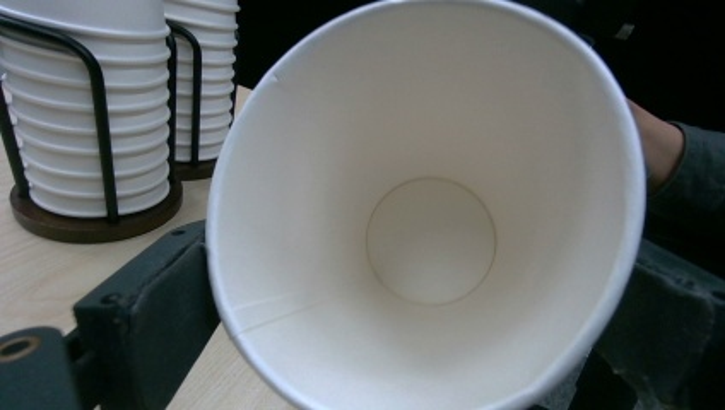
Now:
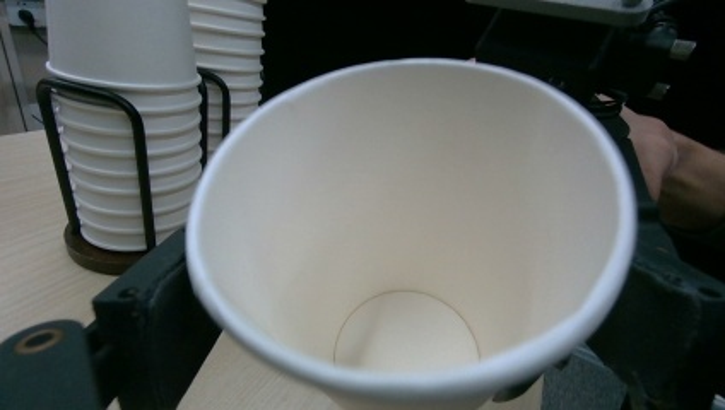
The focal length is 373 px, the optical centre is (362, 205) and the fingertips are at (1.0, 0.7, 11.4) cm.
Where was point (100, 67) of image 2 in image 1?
[50, 4]
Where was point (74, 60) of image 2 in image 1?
out of view
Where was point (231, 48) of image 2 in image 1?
[204, 1]
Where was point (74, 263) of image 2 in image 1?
[22, 229]
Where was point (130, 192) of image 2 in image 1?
[88, 151]
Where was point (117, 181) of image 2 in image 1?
[71, 139]
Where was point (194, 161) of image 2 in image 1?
[160, 122]
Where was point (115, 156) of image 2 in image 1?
[69, 109]
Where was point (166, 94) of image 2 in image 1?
[130, 43]
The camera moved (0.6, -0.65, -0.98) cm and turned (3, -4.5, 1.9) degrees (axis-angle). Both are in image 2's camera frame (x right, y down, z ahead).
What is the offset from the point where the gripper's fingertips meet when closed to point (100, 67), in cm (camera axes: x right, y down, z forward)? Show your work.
In image 1: (50, 4)
Lens distortion: small
Without the rotation = (50, 4) rotated by (-3, 4.5, -1.9) degrees = (98, 48)
Shift in y = 48 - 67 = -19 px
Pixels from centre = 48 - 205 = -157 px
Depth = (focal length × move down - pixels from centre × move ahead) / shift = (373 × (-0.65) - (-157) × (-0.98)) / (-19) = (-242.45 - 153.86) / (-19) = -396.31 / (-19) = 20.9 cm
Right of the camera ≈ -14.9 cm
Down from the camera ≈ -7.8 cm
From the fingertips = (right, down, depth) - fingertips = (-14.9, -7.8, 20.9) - (1.0, 0.7, 11.4) = (-15.9, -8.5, 9.5) cm
If I closed now, would that point be between the fingertips? no
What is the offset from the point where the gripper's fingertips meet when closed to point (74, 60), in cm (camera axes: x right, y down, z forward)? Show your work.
In image 1: out of view, so can't triangulate
Depth by eye ≈ 21.2 cm
Right of the camera ≈ -16.6 cm
Down from the camera ≈ -8.4 cm
From the fingertips = (right, down, depth) - fingertips = (-16.6, -8.4, 21.2) - (1.0, 0.7, 11.4) = (-17.6, -9.1, 9.8) cm
If I closed now, would that point be between the fingertips? no
